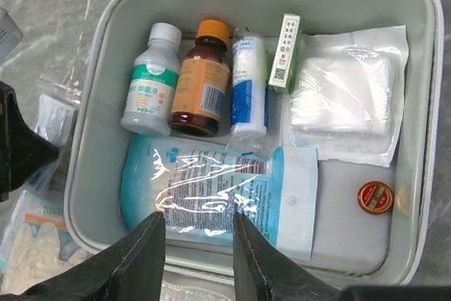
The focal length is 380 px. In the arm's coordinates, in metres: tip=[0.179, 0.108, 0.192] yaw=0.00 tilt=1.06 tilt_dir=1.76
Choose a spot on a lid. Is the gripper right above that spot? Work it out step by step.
Lid: pixel (162, 31)
Where the gripper would land: (277, 228)
Offset right in the picture ≈ -0.093 m
Offset up in the picture ≈ 0.177 m
Picture right, in the arm's axes = (cos(yaw), sin(yaw)) = (cos(0.00), sin(0.00)) = (1.000, 0.000)
Picture up, in the arm's axes = (-sin(yaw), cos(yaw)) = (0.000, 1.000)
Move = offset right × picture right + offset up × picture up = -0.093 × (1.000, 0.000) + 0.177 × (0.000, 1.000) = (-0.093, 0.177) m
New position = tip + move = (0.179, 0.108) + (-0.093, 0.177) = (0.086, 0.285) m
Length of the move = √((-0.093)² + 0.177²) = 0.200 m
Lined up (within 0.02 m)? 0.200 ≥ 0.02, so no
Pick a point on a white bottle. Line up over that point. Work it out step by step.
White bottle: pixel (156, 65)
Where the gripper would land: (277, 228)
Offset right in the picture ≈ -0.094 m
Offset up in the picture ≈ 0.141 m
Picture right, in the arm's axes = (cos(yaw), sin(yaw)) = (cos(0.00), sin(0.00)) = (1.000, 0.000)
Picture up, in the arm's axes = (-sin(yaw), cos(yaw)) = (0.000, 1.000)
Move = offset right × picture right + offset up × picture up = -0.094 × (1.000, 0.000) + 0.141 × (0.000, 1.000) = (-0.094, 0.141) m
New position = tip + move = (0.179, 0.108) + (-0.094, 0.141) = (0.085, 0.249) m
Length of the move = √((-0.094)² + 0.141²) = 0.169 m
Lined up before the move (within 0.02 m)? 0.169 ≥ 0.02, so no
